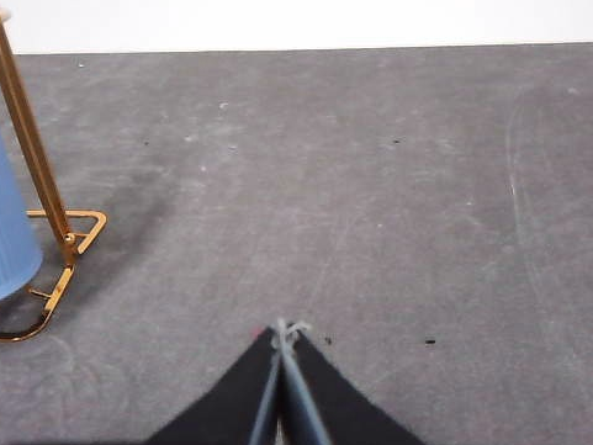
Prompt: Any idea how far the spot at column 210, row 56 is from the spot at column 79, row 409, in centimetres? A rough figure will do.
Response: About 55cm.

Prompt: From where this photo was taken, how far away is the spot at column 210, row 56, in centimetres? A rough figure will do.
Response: About 71cm.

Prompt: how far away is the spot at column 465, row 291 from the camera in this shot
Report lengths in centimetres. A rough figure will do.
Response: About 32cm.

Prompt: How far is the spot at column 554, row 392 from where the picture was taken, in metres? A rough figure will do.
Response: About 0.26m.

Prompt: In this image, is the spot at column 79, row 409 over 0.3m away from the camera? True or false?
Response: False.

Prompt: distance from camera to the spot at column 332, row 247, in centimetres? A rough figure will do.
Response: About 36cm.

